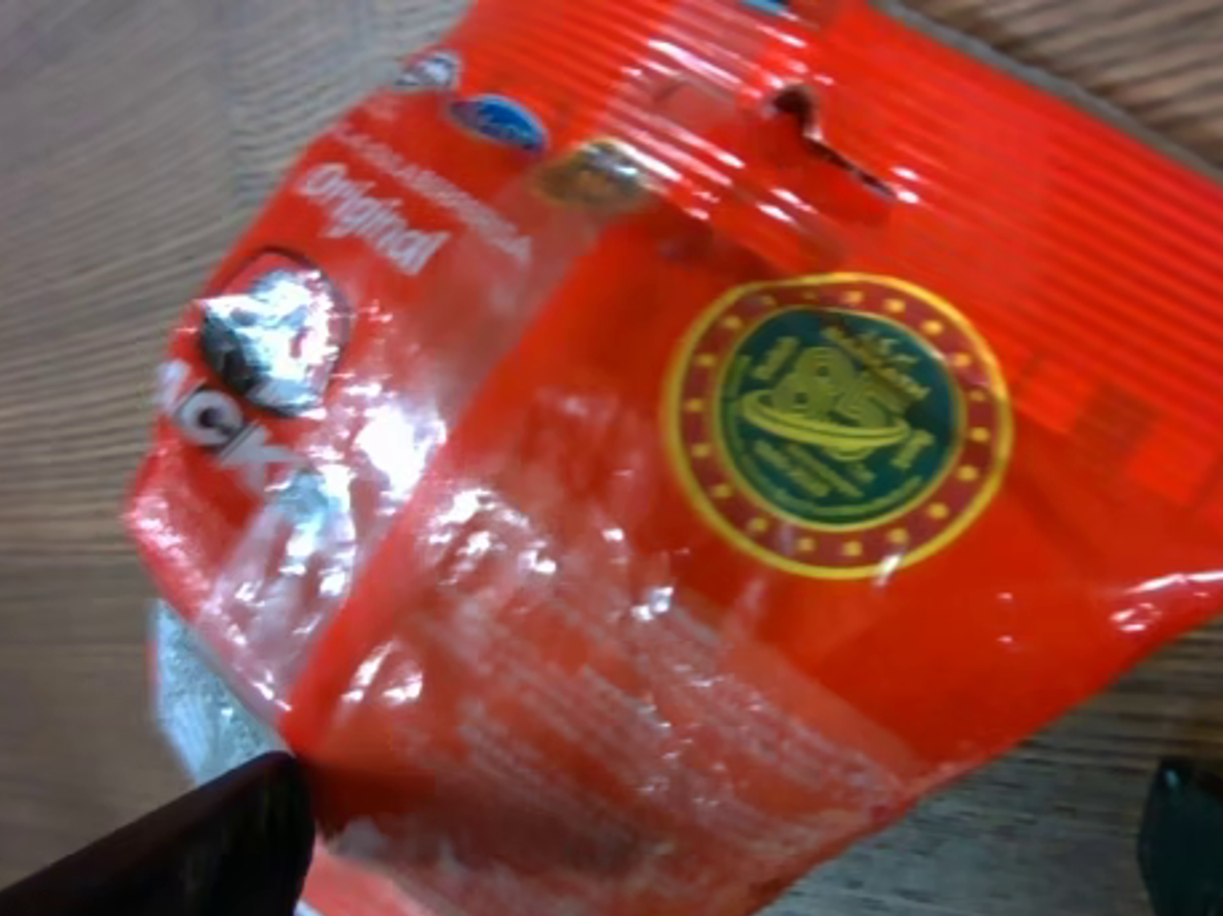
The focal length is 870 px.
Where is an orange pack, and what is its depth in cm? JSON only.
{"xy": [762, 391], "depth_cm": 7.7}
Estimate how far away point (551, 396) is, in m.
0.080
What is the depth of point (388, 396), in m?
0.085
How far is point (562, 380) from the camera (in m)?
0.080
